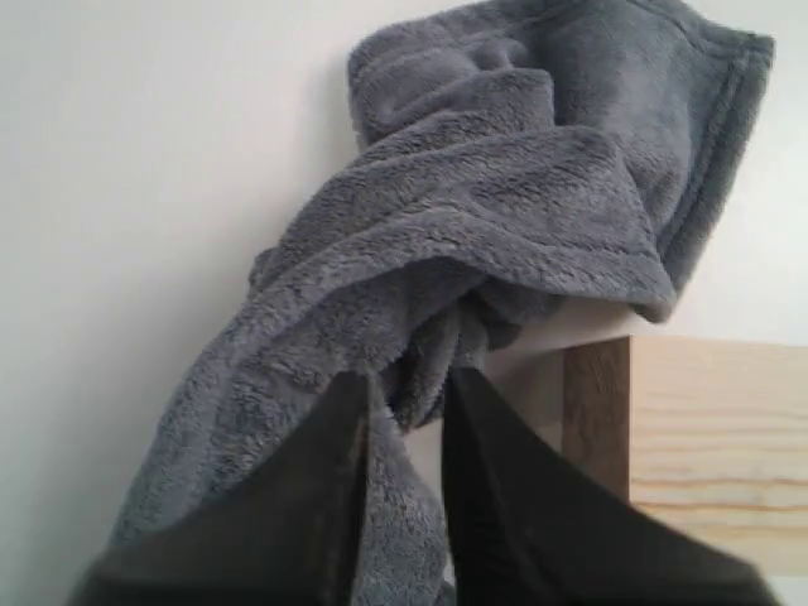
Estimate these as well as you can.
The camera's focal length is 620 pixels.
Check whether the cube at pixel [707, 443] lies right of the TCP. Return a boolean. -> true
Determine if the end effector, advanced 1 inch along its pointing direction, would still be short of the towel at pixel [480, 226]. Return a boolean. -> true
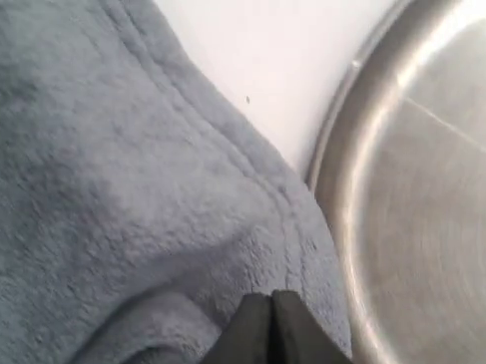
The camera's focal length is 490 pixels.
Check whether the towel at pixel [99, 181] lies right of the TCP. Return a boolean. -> false
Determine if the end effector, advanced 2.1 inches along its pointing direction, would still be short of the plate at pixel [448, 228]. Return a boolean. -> true
